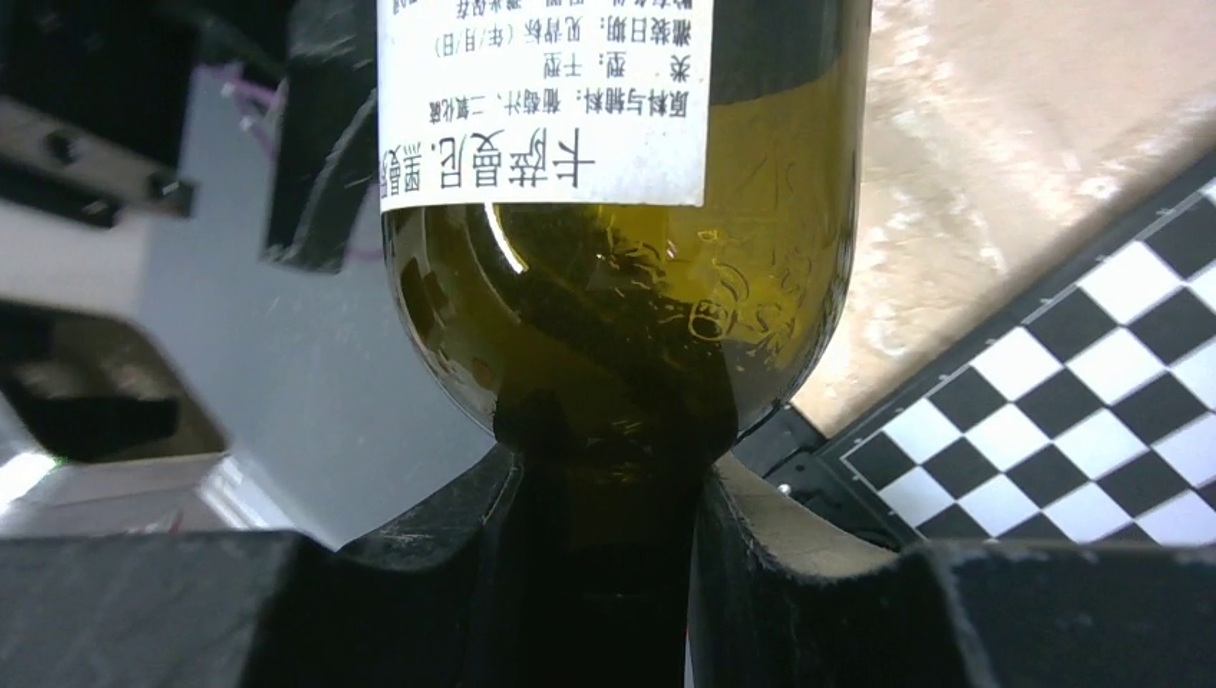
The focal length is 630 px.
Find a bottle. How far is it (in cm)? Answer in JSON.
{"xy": [618, 222], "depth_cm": 8.3}
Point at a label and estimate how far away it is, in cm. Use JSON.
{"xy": [547, 92], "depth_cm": 7.9}
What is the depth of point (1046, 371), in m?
0.381
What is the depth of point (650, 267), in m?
0.085
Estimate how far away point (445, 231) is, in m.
0.087
